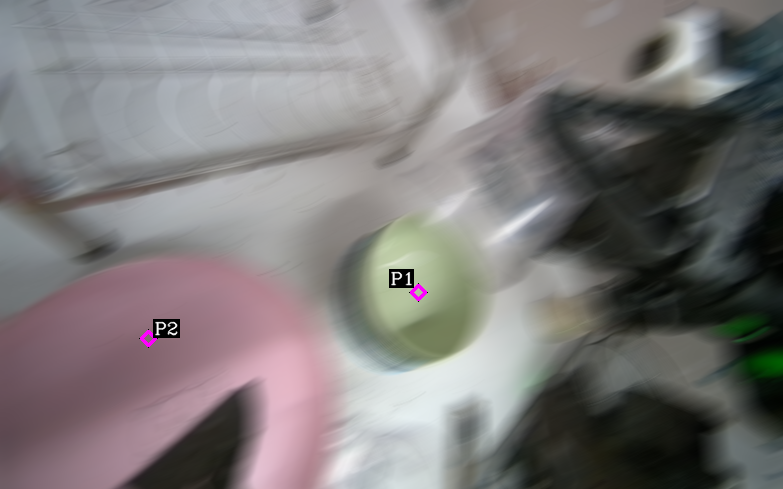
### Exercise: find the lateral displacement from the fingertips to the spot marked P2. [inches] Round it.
Left 6 inches.

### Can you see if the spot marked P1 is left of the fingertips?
No.

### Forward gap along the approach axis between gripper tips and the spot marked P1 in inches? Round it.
~6 inches.

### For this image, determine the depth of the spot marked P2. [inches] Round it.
~7 inches.

